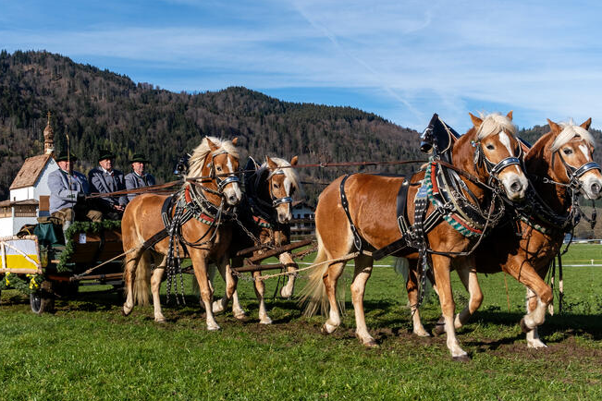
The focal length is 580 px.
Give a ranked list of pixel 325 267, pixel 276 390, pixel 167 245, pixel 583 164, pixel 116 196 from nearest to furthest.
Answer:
pixel 276 390, pixel 583 164, pixel 325 267, pixel 167 245, pixel 116 196

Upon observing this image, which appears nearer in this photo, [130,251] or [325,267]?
[325,267]

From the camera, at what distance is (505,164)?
598 centimetres

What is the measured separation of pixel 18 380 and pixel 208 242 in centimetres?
375

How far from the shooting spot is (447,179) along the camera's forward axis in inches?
262

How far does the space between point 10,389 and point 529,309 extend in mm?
5901

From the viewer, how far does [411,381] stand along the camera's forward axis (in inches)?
210

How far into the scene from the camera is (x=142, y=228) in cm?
1010

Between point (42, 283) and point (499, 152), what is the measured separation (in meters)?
7.92

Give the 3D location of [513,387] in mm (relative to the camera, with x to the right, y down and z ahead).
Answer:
(1932, 1701, 5302)

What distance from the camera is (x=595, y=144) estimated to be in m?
6.87

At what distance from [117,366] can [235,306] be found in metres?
4.10

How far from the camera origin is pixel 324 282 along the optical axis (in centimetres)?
834

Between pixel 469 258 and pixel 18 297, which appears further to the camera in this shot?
pixel 18 297

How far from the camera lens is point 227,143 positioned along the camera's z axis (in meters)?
8.76

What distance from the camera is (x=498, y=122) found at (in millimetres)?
6271

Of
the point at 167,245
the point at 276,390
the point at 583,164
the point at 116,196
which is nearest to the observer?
the point at 276,390

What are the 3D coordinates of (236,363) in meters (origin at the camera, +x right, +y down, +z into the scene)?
(-0.67, 1.69, 6.03)

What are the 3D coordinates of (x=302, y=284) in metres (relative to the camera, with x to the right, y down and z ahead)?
(0.05, 2.44, 16.93)

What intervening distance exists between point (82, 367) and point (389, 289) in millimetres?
12188

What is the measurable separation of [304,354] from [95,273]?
5.79 meters

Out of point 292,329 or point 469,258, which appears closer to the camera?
point 469,258

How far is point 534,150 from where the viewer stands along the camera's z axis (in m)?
7.32
